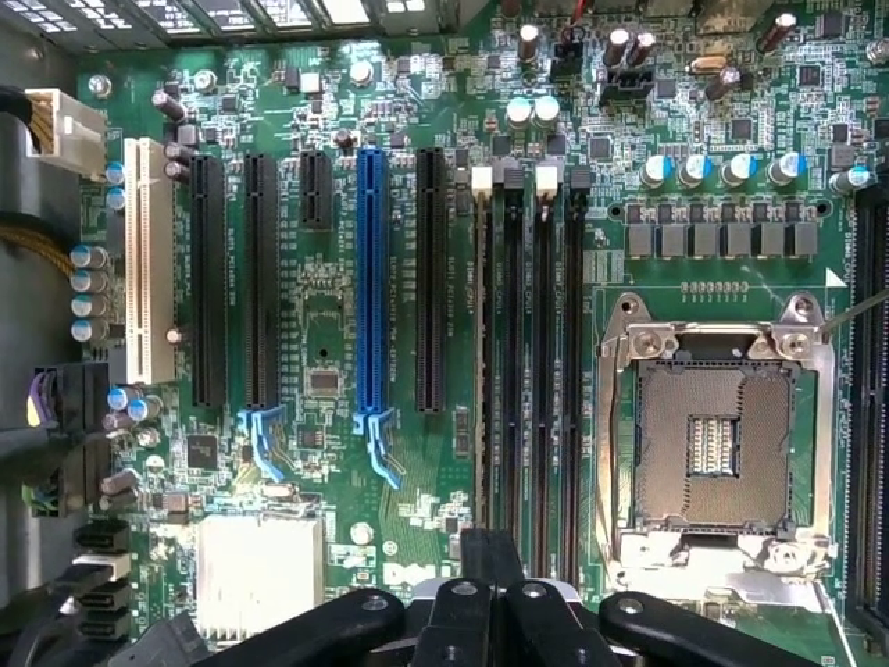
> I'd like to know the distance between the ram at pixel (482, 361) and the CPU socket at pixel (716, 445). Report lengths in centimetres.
8.7
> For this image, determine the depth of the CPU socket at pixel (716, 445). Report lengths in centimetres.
18.5
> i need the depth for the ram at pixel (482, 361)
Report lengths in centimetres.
17.2
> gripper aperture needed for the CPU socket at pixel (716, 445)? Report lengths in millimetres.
79
